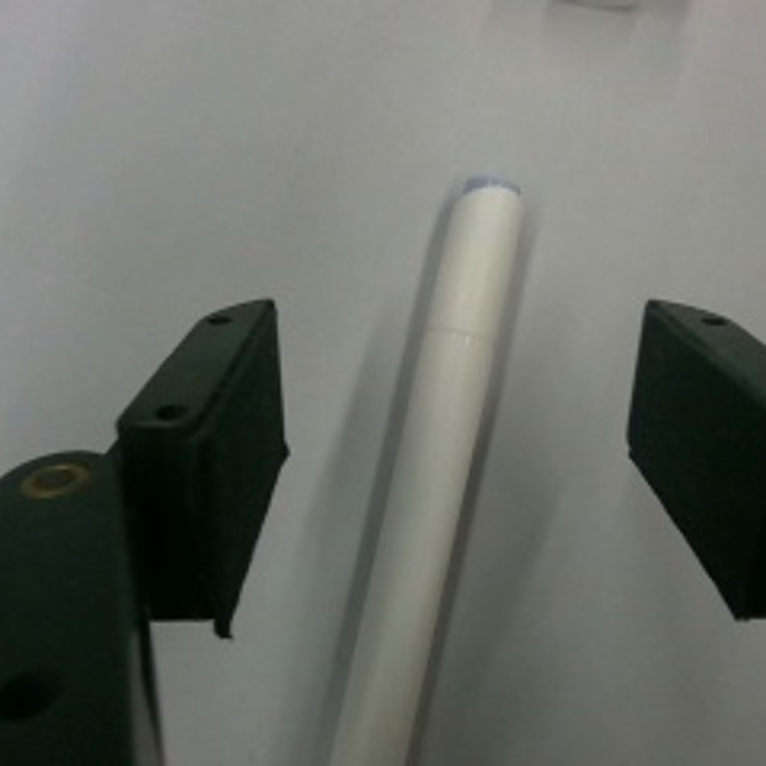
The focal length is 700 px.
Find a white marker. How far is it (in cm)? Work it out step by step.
Location: (451, 381)
Endpoints: (394, 467), (465, 483)
Apparent size = √((465 − 394)² + (483 − 467)²) = 73 px
Real size ≈ 1.2 cm
Depth = focal length × real size / apparent size = 700 × 1.2 / 73 = 11.5 cm
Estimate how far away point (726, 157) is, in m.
0.133
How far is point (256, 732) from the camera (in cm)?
12.2
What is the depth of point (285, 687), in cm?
12.3
